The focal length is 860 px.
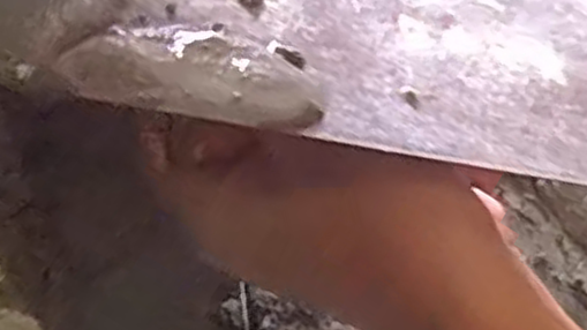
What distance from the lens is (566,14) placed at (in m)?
0.281

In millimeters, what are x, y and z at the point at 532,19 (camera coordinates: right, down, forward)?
(77, -47, 269)

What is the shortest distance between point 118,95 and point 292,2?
6.3cm

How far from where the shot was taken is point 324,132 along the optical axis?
19.5 centimetres

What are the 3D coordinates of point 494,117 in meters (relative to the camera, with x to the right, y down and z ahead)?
(0.054, -0.013, 0.228)

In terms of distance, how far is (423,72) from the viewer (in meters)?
0.226

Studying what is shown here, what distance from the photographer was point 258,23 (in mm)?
208

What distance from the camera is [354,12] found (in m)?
0.229

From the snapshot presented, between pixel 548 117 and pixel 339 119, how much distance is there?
7.3cm

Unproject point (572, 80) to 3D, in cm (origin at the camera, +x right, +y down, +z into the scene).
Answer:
(8.6, -2.6, 25.6)

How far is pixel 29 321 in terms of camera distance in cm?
44.0

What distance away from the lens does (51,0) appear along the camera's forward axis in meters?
0.177

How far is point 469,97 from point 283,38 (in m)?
0.056

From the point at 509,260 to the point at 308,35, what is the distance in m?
0.086

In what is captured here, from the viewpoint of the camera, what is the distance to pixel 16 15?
17.1 cm

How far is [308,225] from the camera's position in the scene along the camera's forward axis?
233 mm
